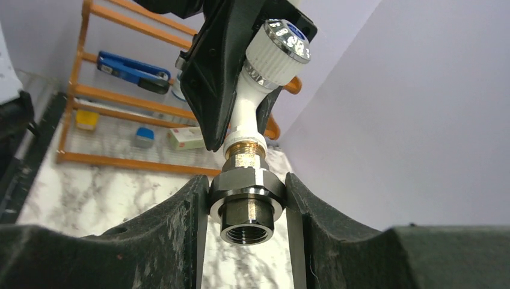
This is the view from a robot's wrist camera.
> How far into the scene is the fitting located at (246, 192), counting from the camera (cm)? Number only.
12.0
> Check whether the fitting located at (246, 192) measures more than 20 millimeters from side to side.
yes
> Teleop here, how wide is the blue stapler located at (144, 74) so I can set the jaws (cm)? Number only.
4.8
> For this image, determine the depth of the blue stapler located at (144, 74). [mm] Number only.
561
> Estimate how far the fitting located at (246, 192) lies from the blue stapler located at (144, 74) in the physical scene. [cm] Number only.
53.1
